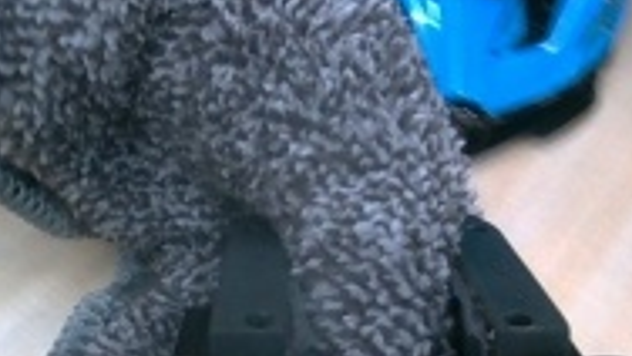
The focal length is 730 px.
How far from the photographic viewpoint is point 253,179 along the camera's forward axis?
8.7 cm

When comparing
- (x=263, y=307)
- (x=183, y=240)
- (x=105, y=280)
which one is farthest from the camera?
(x=105, y=280)

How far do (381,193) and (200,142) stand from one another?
23 mm

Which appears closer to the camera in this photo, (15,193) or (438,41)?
(15,193)

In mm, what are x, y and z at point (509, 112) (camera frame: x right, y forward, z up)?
(34, 133, 12)

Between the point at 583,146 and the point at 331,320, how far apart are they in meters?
0.093

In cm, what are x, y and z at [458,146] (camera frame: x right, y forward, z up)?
(1.7, 9.0, 0.4)

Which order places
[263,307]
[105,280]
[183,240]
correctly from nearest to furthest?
[263,307] < [183,240] < [105,280]

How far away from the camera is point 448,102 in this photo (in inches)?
5.16

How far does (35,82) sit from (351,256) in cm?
4.0

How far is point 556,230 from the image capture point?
141mm

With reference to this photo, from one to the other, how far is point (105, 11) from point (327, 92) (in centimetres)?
2.6

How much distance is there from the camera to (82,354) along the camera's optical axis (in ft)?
0.302

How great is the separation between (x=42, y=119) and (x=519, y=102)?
0.274 feet

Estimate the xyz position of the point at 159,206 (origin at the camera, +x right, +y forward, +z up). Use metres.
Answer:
(-0.020, 0.094, -0.004)

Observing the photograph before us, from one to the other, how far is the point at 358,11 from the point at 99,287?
63 mm

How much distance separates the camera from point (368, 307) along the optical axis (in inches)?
3.05

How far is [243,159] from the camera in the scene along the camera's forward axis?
8.6 cm

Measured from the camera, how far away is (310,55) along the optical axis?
8.4 cm

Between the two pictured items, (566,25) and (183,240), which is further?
(566,25)

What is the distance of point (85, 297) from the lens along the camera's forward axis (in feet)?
0.360

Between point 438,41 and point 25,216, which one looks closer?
point 25,216

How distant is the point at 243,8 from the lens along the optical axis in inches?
3.27
